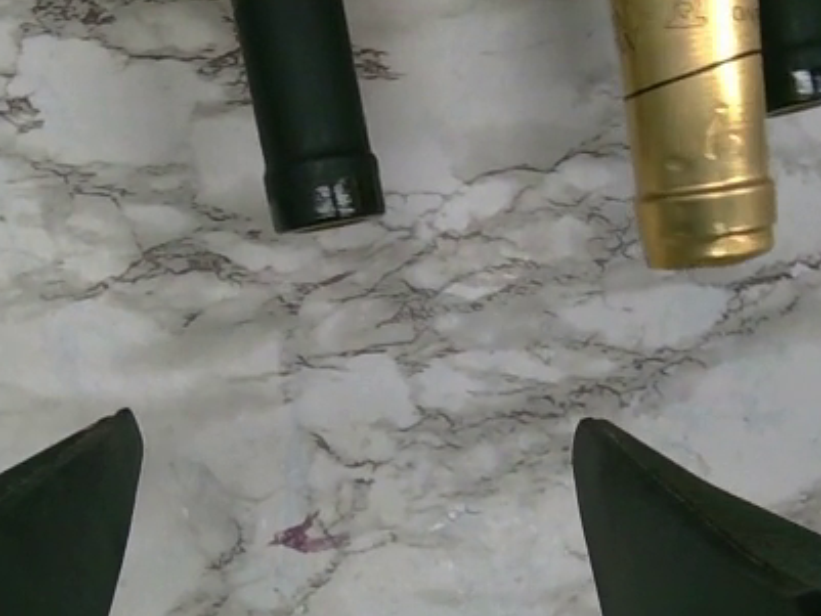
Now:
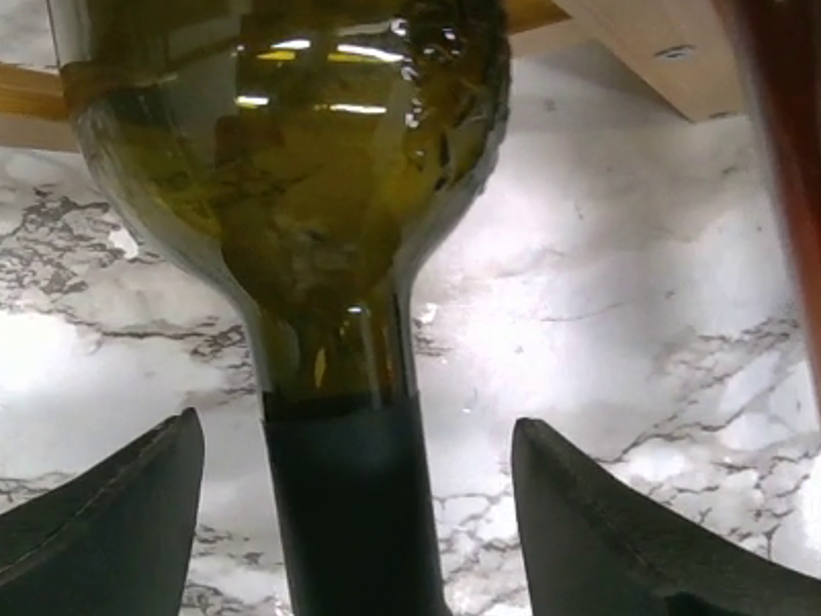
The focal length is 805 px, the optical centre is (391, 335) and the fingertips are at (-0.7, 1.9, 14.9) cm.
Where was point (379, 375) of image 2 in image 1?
out of view
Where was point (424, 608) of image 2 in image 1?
[352, 127]
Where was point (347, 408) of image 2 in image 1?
out of view
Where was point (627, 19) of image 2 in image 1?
out of view
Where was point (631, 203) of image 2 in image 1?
out of view
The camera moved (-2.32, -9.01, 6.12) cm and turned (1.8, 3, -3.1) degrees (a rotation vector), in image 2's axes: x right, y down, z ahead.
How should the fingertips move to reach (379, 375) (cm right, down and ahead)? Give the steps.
Match in image 1: out of view, so can't triangulate
Estimated depth ≈ 13.1 cm
Right of the camera = (x - centre x) · depth / focal length = (379 - 391) · 13.1 / 805 = -0.2 cm
Down from the camera = (y - centre y) · depth / focal length = (375 - 335) · 13.1 / 805 = 0.7 cm
Offset = (right, down, depth) - fingertips = (-0.2, 0.7, 13.1) - (-0.7, 1.9, 14.9) = (0.5, -1.2, -1.8) cm
Between the fingers? no
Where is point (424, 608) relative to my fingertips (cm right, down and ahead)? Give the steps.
Match in image 1: (352, 127)
Lens distortion: small
Corrected for the turn = (352, 127) rotated by (-1.8, -3, 3.1) degrees = (321, 150)
Shift in y = 150 - 608 = -458 px
Pixels from centre = 150 - 335 = -185 px
Depth = (focal length · move down - pixels from centre · move ahead) / shift = (805 · (-9.01) - (-185) · 6.12) / (-458) = (-7253.05 - (-1132.2)) / (-458) = -6120.85 / (-458) = 13.4 cm
Right of the camera = (x - centre x) · depth / focal length = (424 - 391) · 13.4 / 805 = 0.5 cm
Down from the camera = (y - centre y) · depth / focal length = (608 - 335) · 13.4 / 805 = 4.5 cm
Offset = (right, down, depth) - fingertips = (0.5, 4.5, 13.4) - (-0.7, 1.9, 14.9) = (1.2, 2.6, -1.5) cm
Between the fingers? maybe
